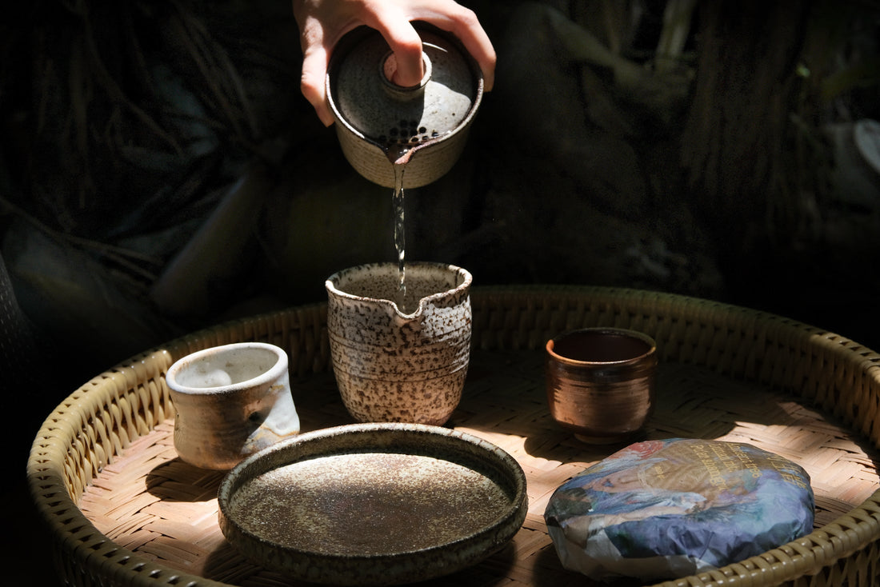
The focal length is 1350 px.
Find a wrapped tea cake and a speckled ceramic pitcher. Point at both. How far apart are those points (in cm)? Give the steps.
Wrapped tea cake: pixel (678, 509), depth ≈ 70.4 cm
Speckled ceramic pitcher: pixel (401, 341), depth ≈ 82.0 cm
Difference across the image ≈ 17.0 cm
Depth difference = 82.0 - 70.4 = 11.6 cm
Straight-line distance = √(difference across the image² + depth difference²) = √(17.0² + 11.6²) = 20.6 cm
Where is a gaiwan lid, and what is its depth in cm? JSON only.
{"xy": [398, 102], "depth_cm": 85.0}
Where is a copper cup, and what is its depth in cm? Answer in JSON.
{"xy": [601, 383], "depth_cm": 80.8}
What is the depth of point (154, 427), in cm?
89.0
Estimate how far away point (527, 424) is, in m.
0.883
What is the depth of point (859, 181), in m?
0.933
